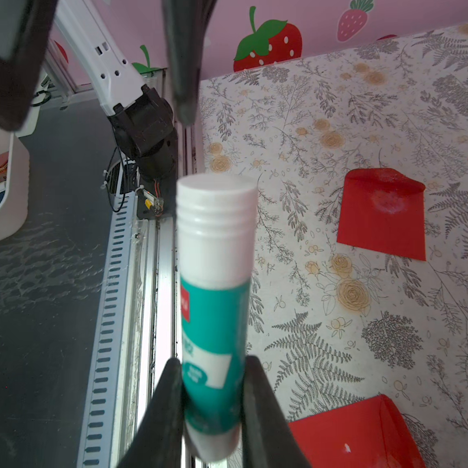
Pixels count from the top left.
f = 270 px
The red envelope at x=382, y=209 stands 2.2 cm high.
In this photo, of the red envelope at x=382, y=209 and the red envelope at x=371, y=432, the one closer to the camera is the red envelope at x=371, y=432.
